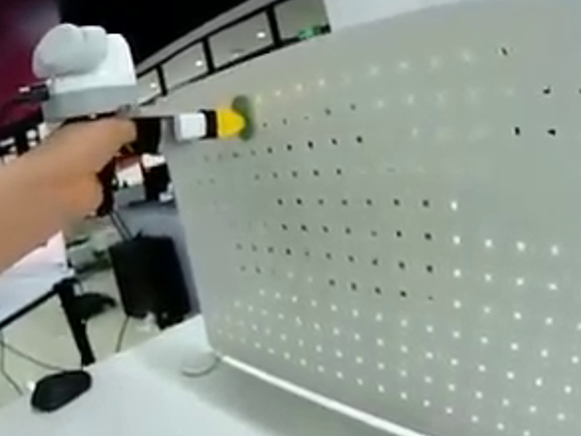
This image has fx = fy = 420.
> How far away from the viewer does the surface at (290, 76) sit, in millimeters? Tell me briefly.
In this image, the depth of the surface at (290, 76) is roughly 362 mm.
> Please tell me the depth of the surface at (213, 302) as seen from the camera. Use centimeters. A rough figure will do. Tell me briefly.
The surface at (213, 302) lies at roughly 55 cm from the camera.
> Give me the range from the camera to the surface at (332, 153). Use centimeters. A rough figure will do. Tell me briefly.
The camera sees the surface at (332, 153) at a depth of 36 cm.
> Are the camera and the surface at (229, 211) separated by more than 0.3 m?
Yes.
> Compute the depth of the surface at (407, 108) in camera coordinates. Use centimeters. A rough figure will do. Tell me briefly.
In camera coordinates, the surface at (407, 108) has a depth of 30 cm.
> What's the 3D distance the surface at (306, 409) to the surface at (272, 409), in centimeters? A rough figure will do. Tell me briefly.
The 3D distance between the surface at (306, 409) and the surface at (272, 409) comes to 4 cm.
